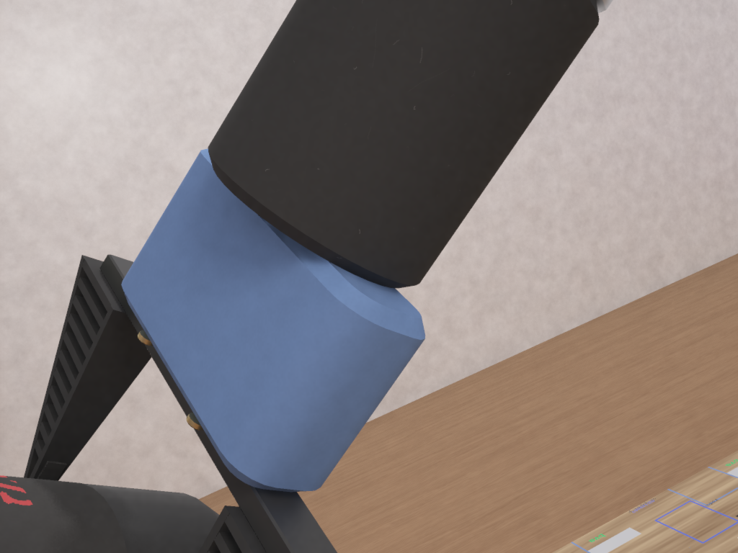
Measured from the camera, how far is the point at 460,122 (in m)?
0.16

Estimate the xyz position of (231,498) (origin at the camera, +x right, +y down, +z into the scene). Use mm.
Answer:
(-533, 864, 3136)

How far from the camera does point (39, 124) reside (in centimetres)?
292.7

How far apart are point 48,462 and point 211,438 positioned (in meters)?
0.09

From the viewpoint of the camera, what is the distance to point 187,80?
10.295 feet

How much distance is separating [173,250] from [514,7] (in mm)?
103

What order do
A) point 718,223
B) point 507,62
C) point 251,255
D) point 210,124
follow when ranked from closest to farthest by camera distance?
point 507,62, point 251,255, point 210,124, point 718,223

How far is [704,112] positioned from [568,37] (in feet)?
14.80

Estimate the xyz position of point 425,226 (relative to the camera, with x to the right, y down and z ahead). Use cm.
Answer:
(1.2, -1.1, 17.4)

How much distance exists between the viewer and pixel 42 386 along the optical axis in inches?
116.90

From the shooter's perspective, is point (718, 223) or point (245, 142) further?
point (718, 223)

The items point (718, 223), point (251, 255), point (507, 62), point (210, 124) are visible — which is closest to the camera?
point (507, 62)

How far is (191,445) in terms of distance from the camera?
3206mm

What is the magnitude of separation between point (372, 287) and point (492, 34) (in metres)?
0.06

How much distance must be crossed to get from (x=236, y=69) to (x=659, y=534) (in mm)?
2877

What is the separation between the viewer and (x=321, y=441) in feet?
0.57

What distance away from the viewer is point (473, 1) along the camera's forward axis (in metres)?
0.16

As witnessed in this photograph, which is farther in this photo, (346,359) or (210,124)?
(210,124)

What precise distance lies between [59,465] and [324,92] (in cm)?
15.1

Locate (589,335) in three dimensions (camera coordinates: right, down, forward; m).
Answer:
(1.034, 0.278, 3.780)

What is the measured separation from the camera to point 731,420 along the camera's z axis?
257.8cm

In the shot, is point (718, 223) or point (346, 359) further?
point (718, 223)

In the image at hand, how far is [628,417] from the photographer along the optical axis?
2815 millimetres
